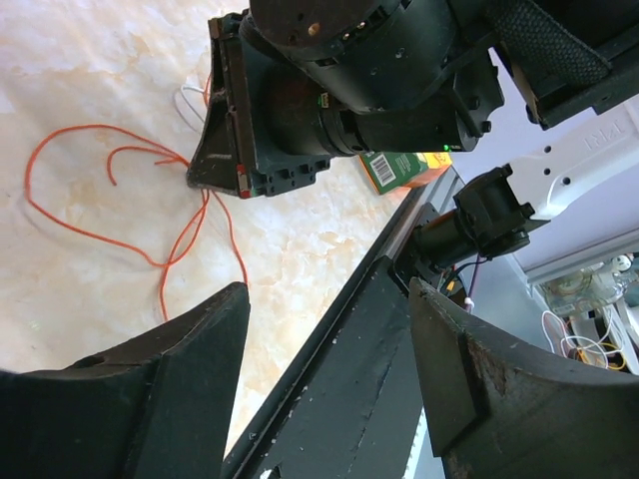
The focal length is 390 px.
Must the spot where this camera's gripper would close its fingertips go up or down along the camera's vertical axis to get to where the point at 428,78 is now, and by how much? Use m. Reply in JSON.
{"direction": "up", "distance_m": 0.076}

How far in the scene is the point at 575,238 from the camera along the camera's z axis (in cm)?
72.3

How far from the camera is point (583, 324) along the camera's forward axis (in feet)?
2.782

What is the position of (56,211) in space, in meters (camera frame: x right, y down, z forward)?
(-0.155, -0.017, 0.222)

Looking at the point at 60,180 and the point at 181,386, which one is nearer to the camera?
the point at 181,386

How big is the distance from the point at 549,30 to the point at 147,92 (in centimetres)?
28.5

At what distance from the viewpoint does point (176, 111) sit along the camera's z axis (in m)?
0.321

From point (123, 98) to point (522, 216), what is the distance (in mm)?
375

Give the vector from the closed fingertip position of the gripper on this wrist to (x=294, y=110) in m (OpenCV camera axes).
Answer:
(-0.017, -0.086, 0.050)

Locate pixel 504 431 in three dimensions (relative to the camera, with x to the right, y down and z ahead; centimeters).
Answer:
(3.1, 3.3, 6.7)

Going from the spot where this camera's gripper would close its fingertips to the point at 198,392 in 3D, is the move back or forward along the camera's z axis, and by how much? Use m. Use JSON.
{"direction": "back", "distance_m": 0.056}

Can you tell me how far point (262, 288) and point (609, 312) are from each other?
0.832m

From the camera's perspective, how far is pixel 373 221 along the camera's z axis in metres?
0.467

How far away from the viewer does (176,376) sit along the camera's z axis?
0.080 meters

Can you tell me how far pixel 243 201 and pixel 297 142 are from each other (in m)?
0.132

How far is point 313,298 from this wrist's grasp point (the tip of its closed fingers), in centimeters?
19.3

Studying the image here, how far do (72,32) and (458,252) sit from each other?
426 mm

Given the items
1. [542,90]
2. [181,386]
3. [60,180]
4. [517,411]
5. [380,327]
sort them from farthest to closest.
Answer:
[380,327]
[60,180]
[542,90]
[181,386]
[517,411]

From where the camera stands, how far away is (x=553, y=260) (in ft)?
2.487

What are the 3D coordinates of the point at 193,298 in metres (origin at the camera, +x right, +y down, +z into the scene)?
(-0.088, 0.039, 0.259)

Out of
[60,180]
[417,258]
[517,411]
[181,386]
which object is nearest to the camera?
[517,411]

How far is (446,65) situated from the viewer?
0.137 meters

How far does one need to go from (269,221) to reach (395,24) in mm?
245

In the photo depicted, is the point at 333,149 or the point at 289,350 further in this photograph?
the point at 289,350

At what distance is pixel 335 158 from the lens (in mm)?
468

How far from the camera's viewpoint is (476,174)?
29.62 inches

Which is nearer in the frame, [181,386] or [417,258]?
[181,386]
